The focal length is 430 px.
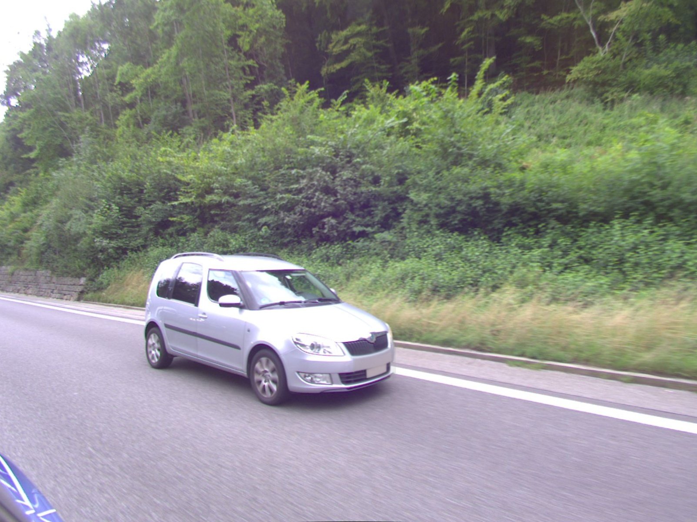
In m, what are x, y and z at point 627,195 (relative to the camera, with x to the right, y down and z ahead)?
(6.28, -1.42, 9.68)

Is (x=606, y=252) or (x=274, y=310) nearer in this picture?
(x=274, y=310)

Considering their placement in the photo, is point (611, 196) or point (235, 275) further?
point (611, 196)

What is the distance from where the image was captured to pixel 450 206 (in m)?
11.3

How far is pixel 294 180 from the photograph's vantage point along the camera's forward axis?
1562 cm

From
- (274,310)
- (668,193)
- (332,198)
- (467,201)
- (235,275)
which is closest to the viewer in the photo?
(274,310)

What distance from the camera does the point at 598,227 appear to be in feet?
31.6

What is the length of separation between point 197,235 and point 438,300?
11207 mm

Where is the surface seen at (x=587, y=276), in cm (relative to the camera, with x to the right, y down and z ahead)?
(469, 29, 843)

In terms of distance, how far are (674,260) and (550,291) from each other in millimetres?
2212

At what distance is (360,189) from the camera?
44.9 ft

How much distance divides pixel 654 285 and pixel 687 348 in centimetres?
305

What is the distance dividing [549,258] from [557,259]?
0.68 feet

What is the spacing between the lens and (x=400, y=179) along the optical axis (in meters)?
13.8

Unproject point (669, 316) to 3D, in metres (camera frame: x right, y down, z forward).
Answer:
(4.47, 0.74, 5.96)

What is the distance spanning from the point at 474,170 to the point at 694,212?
190 inches

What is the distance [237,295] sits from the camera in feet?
20.5

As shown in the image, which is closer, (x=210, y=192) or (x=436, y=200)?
(x=436, y=200)

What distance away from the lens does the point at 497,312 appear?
7.42 m

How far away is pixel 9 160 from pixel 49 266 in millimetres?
42681

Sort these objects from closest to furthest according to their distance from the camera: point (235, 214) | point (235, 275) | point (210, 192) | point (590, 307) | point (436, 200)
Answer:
1. point (235, 275)
2. point (590, 307)
3. point (436, 200)
4. point (235, 214)
5. point (210, 192)

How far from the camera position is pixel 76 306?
1752 cm

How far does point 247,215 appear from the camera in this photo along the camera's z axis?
1594 centimetres
